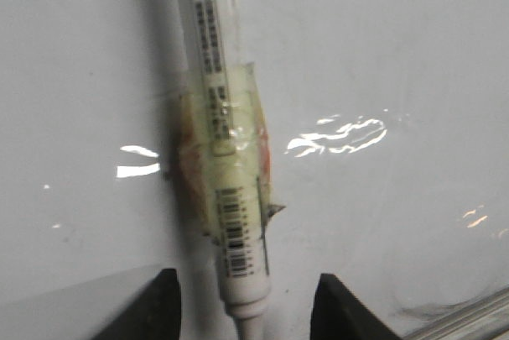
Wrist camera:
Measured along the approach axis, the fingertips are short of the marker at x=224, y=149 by 1.0 cm.
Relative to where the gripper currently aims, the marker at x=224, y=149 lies 0.6 cm to the left and 4.2 cm up.
